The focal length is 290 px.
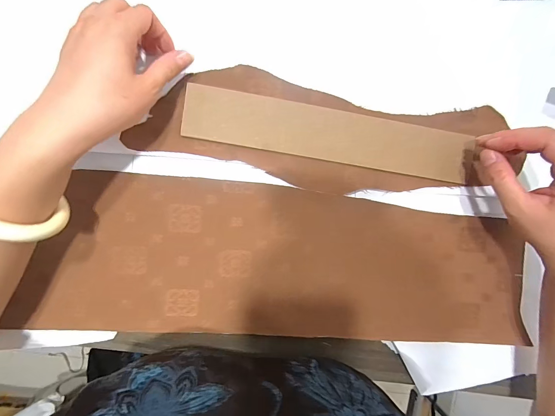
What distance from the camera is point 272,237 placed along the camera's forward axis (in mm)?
314

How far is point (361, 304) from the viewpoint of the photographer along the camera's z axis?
1.086 feet

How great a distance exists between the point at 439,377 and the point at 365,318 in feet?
0.381

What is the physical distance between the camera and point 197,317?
1.030 ft

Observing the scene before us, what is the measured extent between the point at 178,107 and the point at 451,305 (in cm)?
38.3

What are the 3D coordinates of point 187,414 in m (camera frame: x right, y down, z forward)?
(-0.059, 0.135, 0.189)

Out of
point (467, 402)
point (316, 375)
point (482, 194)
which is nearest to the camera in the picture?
point (316, 375)

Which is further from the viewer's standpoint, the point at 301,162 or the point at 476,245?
the point at 476,245

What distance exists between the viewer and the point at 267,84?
12.14 inches

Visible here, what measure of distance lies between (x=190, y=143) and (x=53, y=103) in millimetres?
116

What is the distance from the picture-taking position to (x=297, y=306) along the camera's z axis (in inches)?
12.72

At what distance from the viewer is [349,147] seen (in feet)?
1.017

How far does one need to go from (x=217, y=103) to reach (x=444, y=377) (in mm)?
405

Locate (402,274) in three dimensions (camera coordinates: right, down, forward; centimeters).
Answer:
(14.7, 7.8, 33.7)

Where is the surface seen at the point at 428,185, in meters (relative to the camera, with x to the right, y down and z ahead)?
(0.170, -0.026, 0.325)

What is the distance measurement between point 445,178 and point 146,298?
353 mm

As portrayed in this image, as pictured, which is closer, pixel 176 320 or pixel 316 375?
pixel 316 375

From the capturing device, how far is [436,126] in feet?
1.042

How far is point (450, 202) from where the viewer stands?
0.330 meters

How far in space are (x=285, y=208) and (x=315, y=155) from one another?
0.065 m

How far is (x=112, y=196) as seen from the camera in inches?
11.62

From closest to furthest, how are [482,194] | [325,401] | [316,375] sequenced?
[325,401], [316,375], [482,194]

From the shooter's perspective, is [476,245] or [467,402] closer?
[476,245]
